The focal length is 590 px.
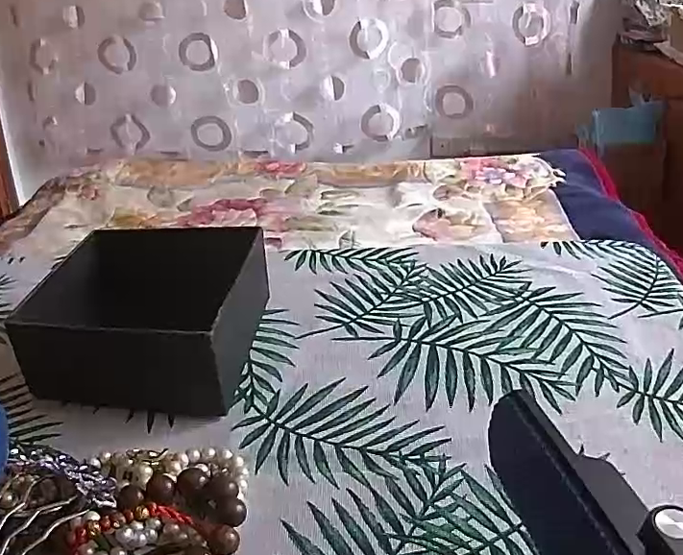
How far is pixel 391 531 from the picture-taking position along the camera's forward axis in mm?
243

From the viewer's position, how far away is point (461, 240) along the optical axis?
1.144 metres

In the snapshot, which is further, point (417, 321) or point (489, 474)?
point (417, 321)

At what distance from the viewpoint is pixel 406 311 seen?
39.6 cm

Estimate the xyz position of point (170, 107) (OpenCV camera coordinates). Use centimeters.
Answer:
(-65.4, -66.1, 215.8)

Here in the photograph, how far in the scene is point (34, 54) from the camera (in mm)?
2026

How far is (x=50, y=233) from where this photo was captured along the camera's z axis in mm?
1139

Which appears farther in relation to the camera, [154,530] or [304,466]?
[304,466]

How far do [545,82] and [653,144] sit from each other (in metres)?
0.534

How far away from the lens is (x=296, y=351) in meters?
0.365

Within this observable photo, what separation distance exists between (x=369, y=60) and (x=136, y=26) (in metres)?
0.895

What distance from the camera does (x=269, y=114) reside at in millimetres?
2184

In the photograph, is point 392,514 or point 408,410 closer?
point 392,514

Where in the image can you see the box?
(148, 320)

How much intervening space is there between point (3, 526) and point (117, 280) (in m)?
0.219

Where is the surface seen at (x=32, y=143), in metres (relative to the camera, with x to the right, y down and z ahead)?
(-1.294, -0.559, 2.203)

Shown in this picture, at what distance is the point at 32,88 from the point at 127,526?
2.376 meters

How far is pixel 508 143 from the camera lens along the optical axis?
2197 mm
